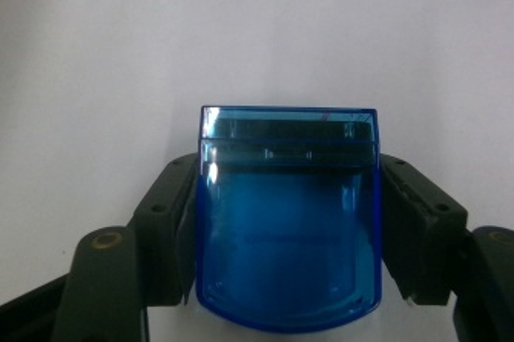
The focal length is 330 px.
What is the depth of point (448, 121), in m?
0.117
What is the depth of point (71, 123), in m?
0.113
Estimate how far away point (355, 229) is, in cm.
7.7
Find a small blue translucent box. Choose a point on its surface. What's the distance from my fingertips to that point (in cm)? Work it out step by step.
Where the fingertips would meet: at (283, 177), depth: about 11.2 cm
Small blue translucent box: at (287, 189), depth: about 7.9 cm
Ahead = object depth - fingertip depth = 7.9 - 11.2 = -3.3 cm
Right of the fingertips: about -0.2 cm
Down from the fingertips: about 0.1 cm
Distance = sqrt(ahead^2 + right^2 + down^2) = sqrt((-3.3)^2 + (-0.2)^2 + 0.1^2) = 3.3 cm
